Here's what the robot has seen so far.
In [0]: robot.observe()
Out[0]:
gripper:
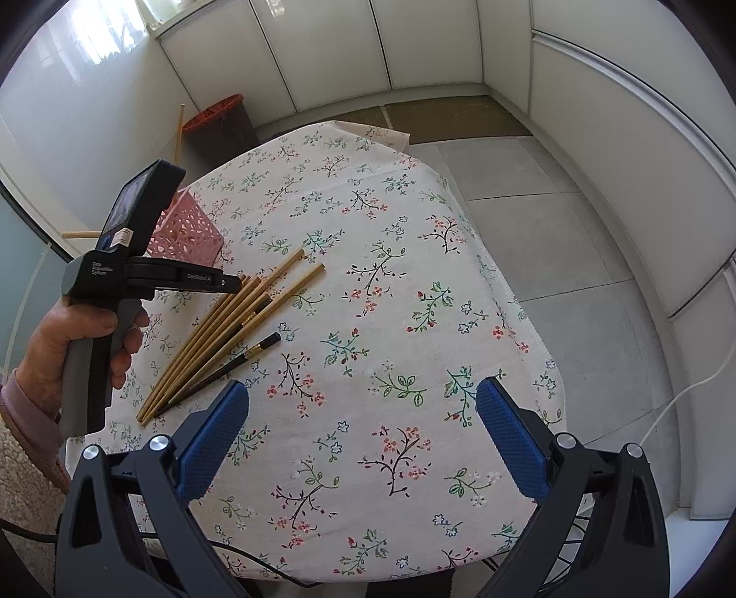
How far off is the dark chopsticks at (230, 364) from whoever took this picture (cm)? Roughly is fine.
About 26 centimeters.

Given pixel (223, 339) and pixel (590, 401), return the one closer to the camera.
Pixel (223, 339).

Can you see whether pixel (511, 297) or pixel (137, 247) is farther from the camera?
Pixel (511, 297).

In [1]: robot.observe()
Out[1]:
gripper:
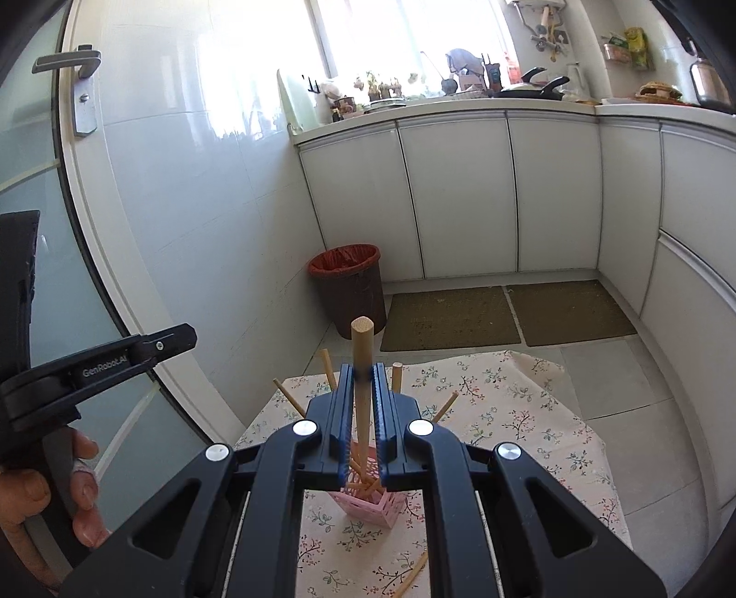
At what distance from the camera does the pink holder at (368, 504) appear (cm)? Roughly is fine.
About 23 centimeters.

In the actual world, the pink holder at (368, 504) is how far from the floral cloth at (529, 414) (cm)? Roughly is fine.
About 29 centimeters.

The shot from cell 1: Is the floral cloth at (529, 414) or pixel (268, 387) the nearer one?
The floral cloth at (529, 414).

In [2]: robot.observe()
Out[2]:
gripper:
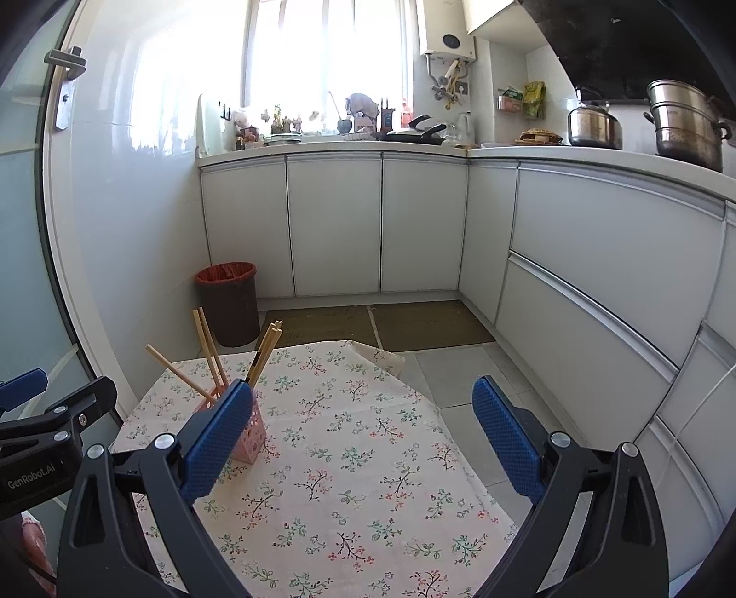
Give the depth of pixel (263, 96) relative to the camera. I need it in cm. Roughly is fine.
About 139 centimeters.

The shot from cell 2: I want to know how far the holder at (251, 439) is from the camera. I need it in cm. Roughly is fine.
About 37 centimeters.

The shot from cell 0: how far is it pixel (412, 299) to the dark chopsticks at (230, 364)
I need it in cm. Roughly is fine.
About 19 centimeters.

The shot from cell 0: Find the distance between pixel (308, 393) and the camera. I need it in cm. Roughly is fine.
About 23 centimeters.

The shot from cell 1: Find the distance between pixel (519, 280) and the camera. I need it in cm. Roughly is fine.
About 109 centimeters.

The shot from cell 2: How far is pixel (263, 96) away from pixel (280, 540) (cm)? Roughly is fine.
About 207 centimeters.

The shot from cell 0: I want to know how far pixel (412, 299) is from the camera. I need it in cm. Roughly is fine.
About 25 centimeters.

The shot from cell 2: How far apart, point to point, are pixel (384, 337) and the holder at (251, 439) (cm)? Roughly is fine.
About 84 centimeters.

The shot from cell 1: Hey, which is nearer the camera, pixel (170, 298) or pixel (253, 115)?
Pixel (170, 298).

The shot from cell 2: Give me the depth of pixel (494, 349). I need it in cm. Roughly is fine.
About 107 centimeters.

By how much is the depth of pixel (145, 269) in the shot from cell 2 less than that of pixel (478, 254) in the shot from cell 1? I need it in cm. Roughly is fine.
38 centimeters.

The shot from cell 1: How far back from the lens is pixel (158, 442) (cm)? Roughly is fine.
About 32 centimeters.

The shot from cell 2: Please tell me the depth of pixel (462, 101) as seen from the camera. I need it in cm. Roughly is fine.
About 140 centimeters.

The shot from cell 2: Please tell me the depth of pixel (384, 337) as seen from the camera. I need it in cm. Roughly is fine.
About 116 centimeters.

